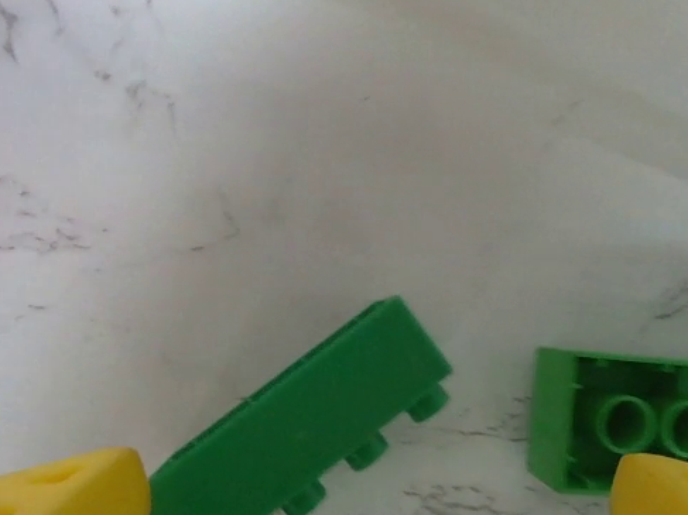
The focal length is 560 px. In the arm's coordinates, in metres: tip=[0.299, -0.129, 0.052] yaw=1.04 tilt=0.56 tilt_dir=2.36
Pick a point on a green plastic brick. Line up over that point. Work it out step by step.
Green plastic brick: pixel (257, 462)
Spot straight below the gripper: (367, 457)
Offset right in the picture: about -0.021 m
Offset up in the picture: about 0.000 m
Picture right, in the arm's axes = (cos(yaw), sin(yaw)) = (cos(1.04), sin(1.04)) = (0.506, 0.862)
Picture up, in the arm's axes = (-sin(yaw), cos(yaw)) = (-0.862, 0.506)
Move = offset right * picture right + offset up * picture up = -0.021 * (0.506, 0.862) + 0.000 * (-0.862, 0.506) = (-0.011, -0.018) m
Target = tip + move = (0.299, -0.129) + (-0.011, -0.018) = (0.288, -0.147) m
Distance to move = sqrt((-0.011)^2 + (-0.018)^2) = 0.021 m
Already lined up (within 0.02 m)? 0.021 >= 0.02, so no
